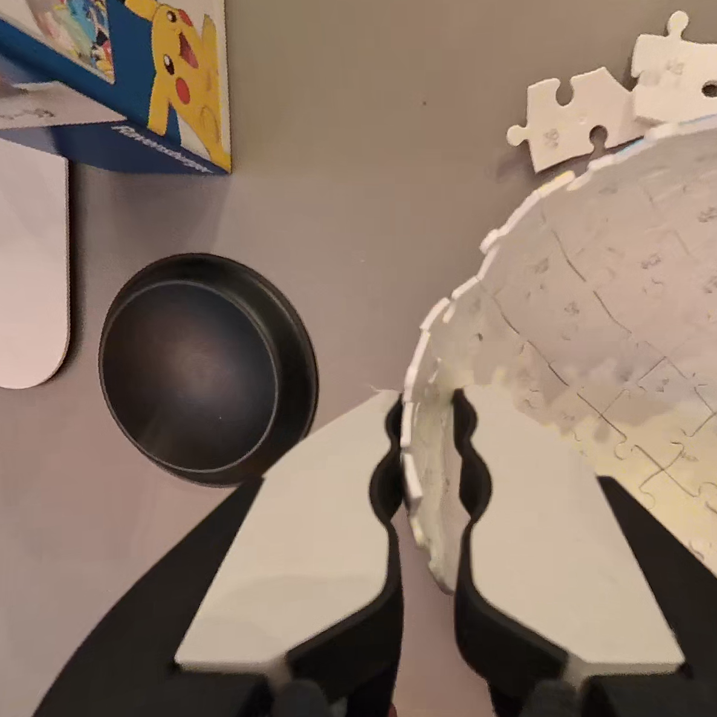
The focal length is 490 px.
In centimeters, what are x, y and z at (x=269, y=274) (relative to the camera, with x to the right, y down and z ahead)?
(-3.0, -2.8, 19.5)

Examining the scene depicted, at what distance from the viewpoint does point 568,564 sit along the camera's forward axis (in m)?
0.07

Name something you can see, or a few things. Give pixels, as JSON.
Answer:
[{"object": "jigsaw puzzle", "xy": [431, 480]}]

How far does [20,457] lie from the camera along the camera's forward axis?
237 millimetres

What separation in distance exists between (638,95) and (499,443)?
120 millimetres

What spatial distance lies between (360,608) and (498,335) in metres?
0.08

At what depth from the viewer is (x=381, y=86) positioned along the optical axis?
0.18 metres

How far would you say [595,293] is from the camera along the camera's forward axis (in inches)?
4.99

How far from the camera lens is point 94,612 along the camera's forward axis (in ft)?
0.77

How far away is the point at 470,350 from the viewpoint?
12.3 cm

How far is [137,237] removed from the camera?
8.25 inches

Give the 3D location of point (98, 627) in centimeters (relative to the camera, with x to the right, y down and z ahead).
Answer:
(-3.5, 3.8, 6.8)

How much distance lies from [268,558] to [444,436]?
0.06 m

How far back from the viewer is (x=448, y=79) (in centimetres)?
17.1
